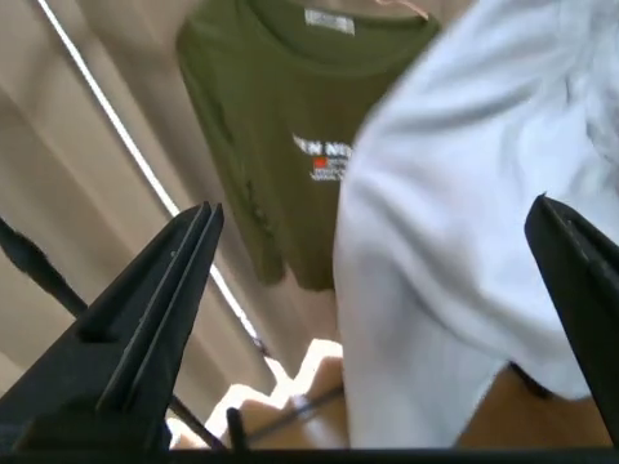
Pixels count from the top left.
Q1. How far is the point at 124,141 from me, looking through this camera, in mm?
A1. About 672 mm.

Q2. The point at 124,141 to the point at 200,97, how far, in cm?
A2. Roughly 13.8 cm in a straight line.

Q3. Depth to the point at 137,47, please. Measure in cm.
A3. About 59.5 cm from the camera.

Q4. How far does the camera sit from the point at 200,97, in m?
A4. Maybe 0.652 m.

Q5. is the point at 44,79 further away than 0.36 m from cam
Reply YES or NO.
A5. YES

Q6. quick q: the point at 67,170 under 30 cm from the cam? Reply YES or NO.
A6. NO

